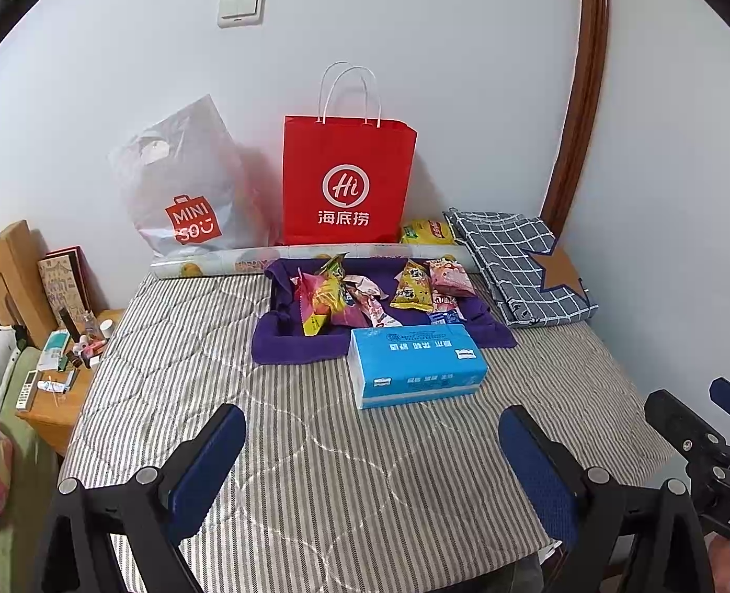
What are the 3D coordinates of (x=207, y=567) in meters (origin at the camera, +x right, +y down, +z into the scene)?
(-0.145, 0.239, 0.184)

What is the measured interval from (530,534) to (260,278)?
0.566 meters

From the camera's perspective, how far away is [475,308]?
49.9 centimetres

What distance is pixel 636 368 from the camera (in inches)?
20.16

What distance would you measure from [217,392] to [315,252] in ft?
0.992

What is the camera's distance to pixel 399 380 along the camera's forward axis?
338mm

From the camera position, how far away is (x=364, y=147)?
0.516 metres

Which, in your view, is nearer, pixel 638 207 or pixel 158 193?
pixel 158 193

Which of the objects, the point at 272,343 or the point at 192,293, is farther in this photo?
the point at 192,293

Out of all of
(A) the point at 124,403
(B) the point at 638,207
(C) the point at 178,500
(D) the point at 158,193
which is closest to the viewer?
(C) the point at 178,500

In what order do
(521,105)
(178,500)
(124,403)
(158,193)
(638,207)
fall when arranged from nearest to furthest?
(178,500), (124,403), (158,193), (638,207), (521,105)

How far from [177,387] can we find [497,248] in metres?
0.638

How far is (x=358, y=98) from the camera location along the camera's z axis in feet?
1.838

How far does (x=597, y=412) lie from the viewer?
368mm

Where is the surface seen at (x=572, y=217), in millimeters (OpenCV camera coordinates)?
(552, -221, 714)

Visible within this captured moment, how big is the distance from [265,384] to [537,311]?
464 millimetres

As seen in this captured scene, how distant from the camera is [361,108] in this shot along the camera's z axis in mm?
574

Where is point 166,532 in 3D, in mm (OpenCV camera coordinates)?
(-44, 50, 45)

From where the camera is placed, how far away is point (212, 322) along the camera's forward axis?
0.456 m

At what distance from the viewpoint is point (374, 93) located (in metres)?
0.558

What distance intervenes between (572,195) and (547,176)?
0.279 ft

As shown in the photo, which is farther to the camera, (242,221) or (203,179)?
(242,221)

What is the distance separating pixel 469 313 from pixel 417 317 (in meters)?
0.087
